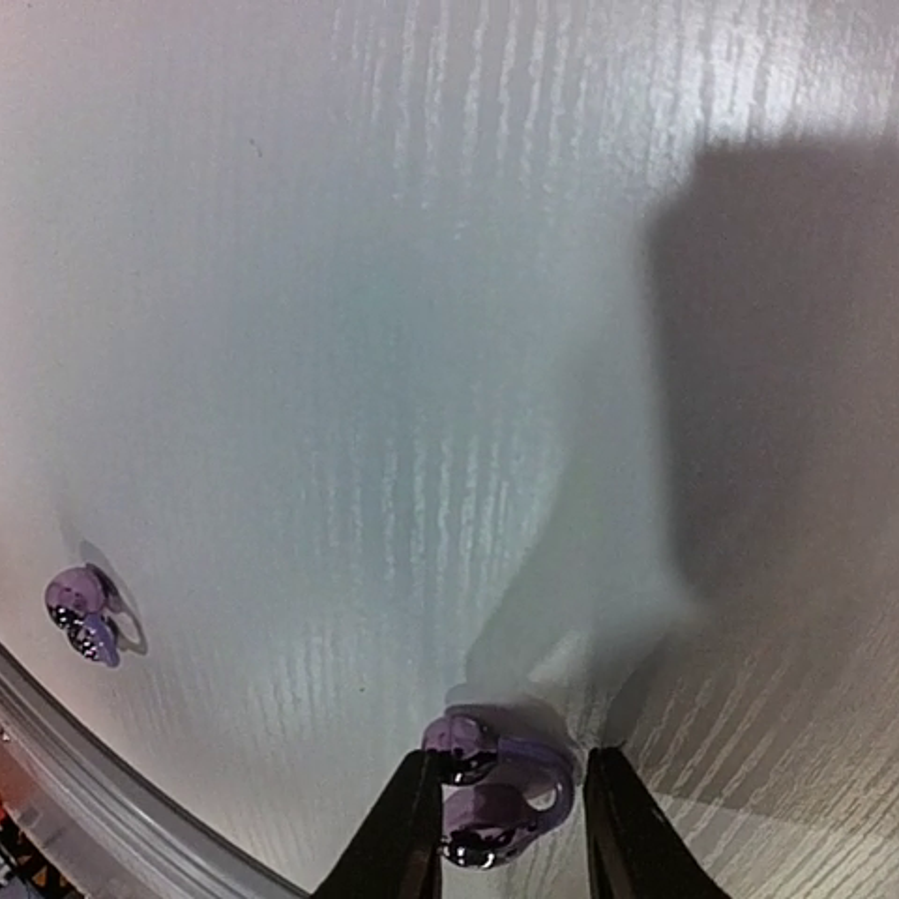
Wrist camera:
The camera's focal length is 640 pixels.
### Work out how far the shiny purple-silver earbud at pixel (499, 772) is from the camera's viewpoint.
Estimated at 9.9 cm.

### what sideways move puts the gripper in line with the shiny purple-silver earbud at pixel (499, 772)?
About 0.2 cm to the left, I think.

